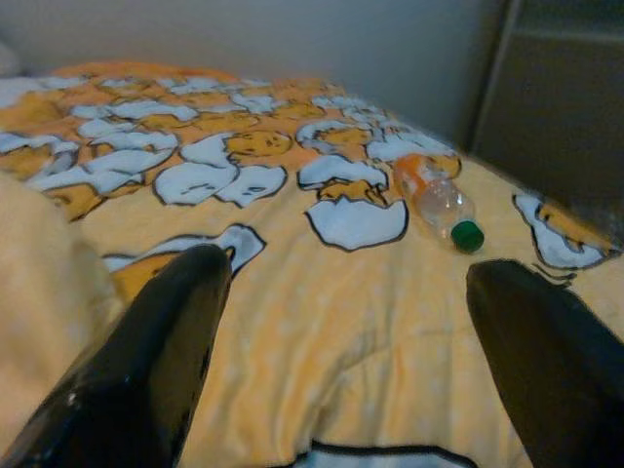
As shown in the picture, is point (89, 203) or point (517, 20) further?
point (517, 20)

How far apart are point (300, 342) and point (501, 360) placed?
21.3 centimetres

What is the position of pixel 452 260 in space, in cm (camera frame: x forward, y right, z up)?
(38.7, 13.4, -2.4)

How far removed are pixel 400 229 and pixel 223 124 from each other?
458 mm

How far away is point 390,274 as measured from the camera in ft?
1.180

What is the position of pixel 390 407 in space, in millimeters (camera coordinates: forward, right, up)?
(269, 51, -116)

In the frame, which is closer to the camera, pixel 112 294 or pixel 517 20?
pixel 112 294

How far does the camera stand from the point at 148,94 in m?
0.926

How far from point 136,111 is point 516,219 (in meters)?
0.714

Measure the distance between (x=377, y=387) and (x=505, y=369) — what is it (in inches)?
8.00

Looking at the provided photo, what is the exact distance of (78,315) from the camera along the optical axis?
227 millimetres

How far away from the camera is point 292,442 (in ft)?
0.795

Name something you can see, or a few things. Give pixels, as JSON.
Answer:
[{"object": "small clear plastic bottle", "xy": [436, 203]}]

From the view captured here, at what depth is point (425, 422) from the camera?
10.62 inches

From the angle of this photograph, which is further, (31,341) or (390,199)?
(390,199)

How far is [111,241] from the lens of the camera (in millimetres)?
378

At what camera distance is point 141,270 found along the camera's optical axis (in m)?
0.334

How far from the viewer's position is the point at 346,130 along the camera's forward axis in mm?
748
